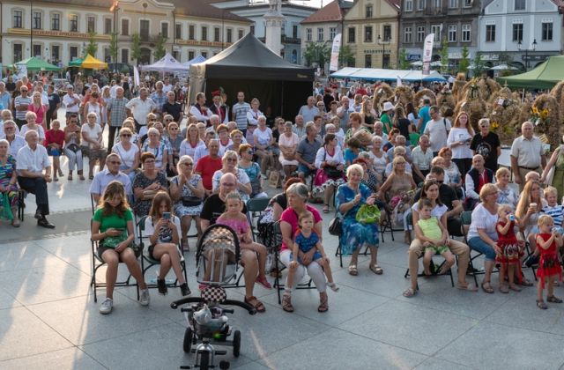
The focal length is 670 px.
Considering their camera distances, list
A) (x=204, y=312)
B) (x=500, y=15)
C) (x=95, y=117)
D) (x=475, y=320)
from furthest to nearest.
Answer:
(x=500, y=15)
(x=95, y=117)
(x=475, y=320)
(x=204, y=312)

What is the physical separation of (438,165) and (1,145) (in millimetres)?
6304

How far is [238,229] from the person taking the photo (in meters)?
6.89

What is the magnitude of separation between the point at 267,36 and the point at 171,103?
14000mm

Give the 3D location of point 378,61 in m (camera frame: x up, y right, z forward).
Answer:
(13.88, 10.82, 75.12)

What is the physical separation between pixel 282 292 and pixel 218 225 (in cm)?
163

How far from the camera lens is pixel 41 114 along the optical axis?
16.3m

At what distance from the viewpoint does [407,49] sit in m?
71.8

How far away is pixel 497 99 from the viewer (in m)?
15.6

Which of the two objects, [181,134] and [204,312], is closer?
[204,312]

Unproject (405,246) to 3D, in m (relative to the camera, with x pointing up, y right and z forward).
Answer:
(-0.87, 1.75, 9.48)

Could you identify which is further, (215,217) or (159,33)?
(159,33)

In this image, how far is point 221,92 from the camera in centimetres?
1711

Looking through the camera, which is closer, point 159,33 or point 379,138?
point 379,138

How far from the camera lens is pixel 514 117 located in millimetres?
15664

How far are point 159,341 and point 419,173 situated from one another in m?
6.41

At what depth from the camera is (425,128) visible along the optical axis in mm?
13727

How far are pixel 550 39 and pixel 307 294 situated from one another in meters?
59.9

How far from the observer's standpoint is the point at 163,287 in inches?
278

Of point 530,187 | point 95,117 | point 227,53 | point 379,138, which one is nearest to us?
point 530,187

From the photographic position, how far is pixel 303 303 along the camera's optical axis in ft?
23.0

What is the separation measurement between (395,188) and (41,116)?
32.6ft

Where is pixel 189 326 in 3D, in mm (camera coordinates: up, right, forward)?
(-1195, -786, 5664)
